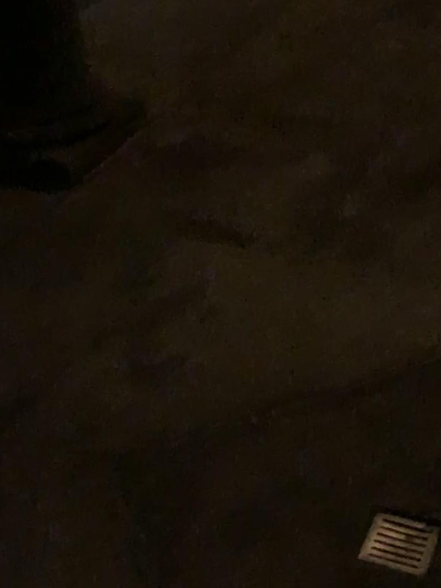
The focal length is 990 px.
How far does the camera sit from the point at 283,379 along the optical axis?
2481mm

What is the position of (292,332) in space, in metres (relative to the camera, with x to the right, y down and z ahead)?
(0.19, 0.10, 2.65)

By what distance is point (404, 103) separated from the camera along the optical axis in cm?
387

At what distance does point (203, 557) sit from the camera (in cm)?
201

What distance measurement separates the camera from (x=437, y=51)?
430 cm

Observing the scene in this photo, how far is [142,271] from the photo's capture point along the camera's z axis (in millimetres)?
2968

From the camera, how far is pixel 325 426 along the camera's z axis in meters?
2.32

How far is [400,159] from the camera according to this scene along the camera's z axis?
11.4 feet

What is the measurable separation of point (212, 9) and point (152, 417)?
124 inches

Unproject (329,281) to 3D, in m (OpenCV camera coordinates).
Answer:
(0.32, -0.04, 2.84)

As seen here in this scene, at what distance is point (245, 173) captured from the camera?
3459 millimetres

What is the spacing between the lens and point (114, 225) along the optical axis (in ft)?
10.6

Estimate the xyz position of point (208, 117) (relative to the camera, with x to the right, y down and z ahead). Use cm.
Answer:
(-5, -69, 390)
